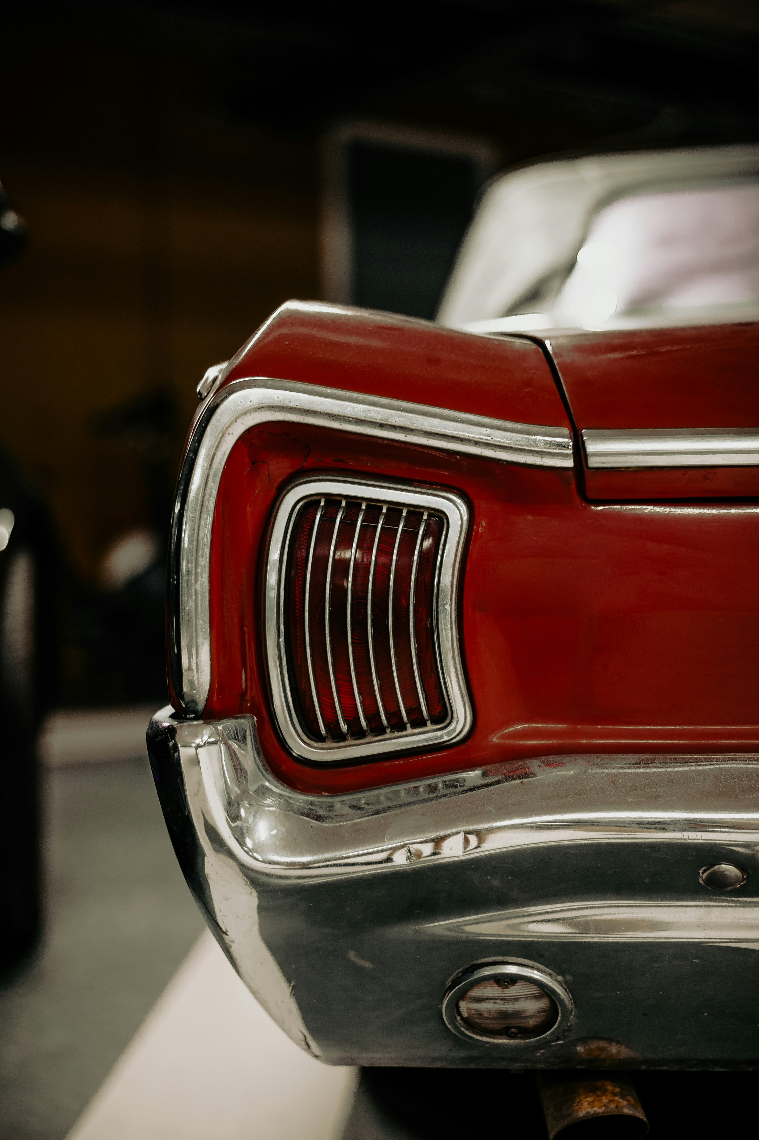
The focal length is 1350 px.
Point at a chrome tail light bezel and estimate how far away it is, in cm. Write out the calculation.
Position in the image: (441, 618)
Endpoints: (368, 759), (370, 481)
Size in the image = sqrt((370 - 368)^2 + (759 - 481)^2) = 278 px
Actual size ≈ 18.1 cm
Depth = focal length * actual size / size in the image = 1350 * 18.1 / 278 = 87.9 cm
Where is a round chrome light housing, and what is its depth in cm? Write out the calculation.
Position in the image: (507, 1004)
Endpoints: (443, 1002), (572, 1007)
Size in the image = sqrt((572 - 443)^2 + (1007 - 1002)^2) = 129 px
Actual size ≈ 8.2 cm
Depth = focal length * actual size / size in the image = 1350 * 8.2 / 129 = 85.8 cm
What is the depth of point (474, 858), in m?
0.835
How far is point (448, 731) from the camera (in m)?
0.886
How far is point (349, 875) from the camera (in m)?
0.842
